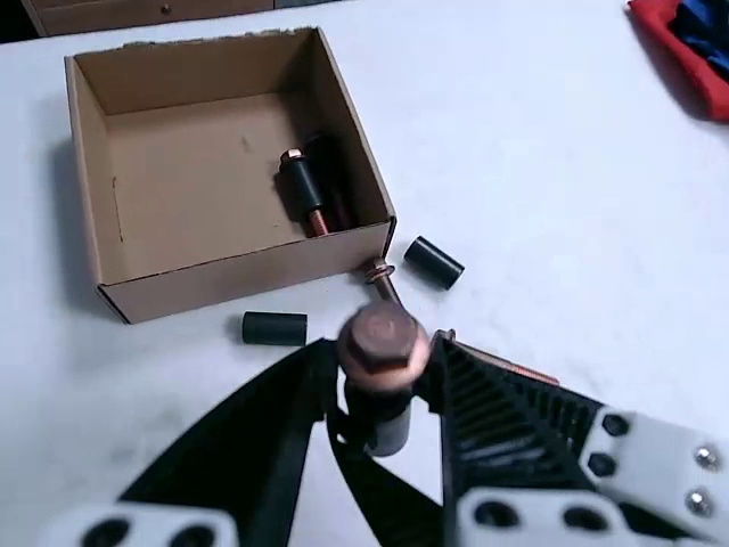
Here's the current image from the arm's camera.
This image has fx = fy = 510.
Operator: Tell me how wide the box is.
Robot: Roughly 15.2 centimeters.
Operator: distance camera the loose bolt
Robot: Roughly 30.2 centimeters.
